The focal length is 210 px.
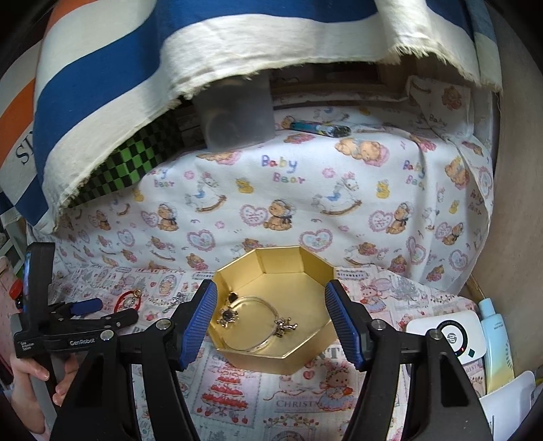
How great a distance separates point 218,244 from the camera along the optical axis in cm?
23.5

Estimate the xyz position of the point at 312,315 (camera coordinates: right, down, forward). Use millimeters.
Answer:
(37, 81, 179)

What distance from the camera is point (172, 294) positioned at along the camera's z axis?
233 millimetres

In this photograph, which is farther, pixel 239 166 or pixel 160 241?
pixel 160 241

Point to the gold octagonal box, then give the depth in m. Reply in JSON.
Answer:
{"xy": [307, 355], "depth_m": 0.133}

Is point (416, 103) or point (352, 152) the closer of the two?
point (352, 152)

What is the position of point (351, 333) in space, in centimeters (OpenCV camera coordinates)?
(3.2, 4.2, 7.1)

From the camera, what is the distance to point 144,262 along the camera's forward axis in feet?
0.92

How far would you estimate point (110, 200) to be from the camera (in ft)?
0.70

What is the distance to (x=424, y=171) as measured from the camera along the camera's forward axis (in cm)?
15.0

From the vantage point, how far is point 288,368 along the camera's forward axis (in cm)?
12.7

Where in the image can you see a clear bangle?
(253,322)

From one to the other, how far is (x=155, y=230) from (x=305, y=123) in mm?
218

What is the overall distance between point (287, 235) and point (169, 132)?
0.21 meters

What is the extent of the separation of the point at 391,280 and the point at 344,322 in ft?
0.51

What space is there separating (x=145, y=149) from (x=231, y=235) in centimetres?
14.3

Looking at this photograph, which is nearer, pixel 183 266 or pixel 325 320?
pixel 325 320

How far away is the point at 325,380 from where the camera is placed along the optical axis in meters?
0.12

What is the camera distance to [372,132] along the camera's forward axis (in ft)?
0.53
